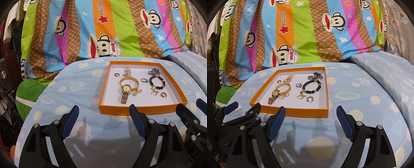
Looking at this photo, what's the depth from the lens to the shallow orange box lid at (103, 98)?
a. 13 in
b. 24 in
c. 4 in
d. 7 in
d.
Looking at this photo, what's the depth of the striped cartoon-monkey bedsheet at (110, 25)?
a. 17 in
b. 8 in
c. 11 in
a.
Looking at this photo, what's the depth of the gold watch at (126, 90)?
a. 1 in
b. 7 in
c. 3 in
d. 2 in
b.
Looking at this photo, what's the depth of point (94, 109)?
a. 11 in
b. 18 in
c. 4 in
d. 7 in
d.
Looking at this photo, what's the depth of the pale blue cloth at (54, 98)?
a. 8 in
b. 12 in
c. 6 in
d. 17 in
a.
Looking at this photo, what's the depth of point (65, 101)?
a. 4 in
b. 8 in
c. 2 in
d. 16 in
b.
